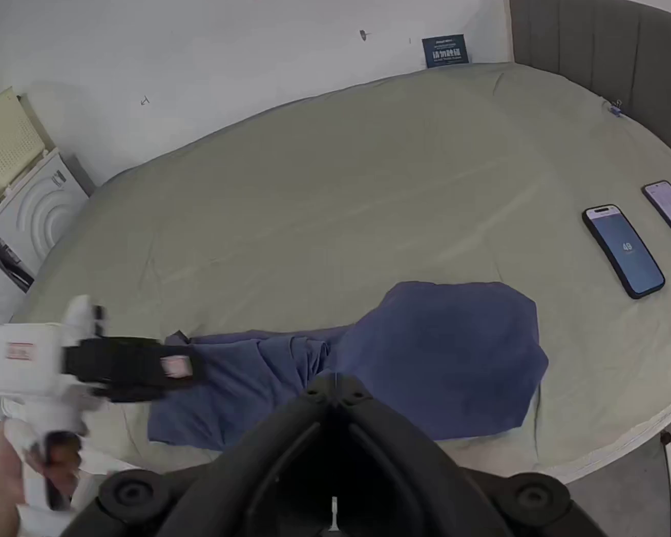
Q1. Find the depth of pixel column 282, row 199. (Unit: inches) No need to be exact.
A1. 21

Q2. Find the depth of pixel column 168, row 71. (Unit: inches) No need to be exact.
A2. 35

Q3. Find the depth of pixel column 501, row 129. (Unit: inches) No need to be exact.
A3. 19

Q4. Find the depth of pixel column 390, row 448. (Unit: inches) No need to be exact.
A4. 2

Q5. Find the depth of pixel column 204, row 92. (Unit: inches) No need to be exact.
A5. 39

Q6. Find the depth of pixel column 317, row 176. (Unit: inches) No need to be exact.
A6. 21

